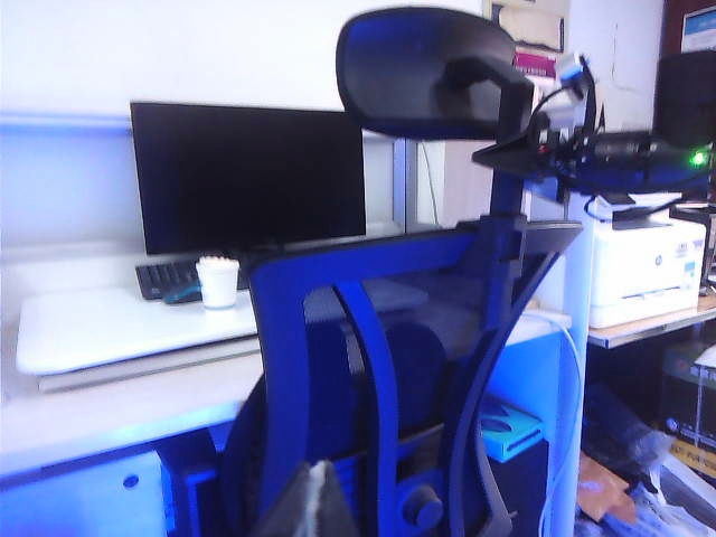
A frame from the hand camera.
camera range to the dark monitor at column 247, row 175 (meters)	1.214
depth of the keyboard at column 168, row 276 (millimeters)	1110
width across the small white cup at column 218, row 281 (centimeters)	6.8
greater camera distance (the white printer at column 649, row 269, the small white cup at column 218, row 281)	white printer
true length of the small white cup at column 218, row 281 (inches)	3.8
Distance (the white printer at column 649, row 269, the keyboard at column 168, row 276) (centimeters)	114.8
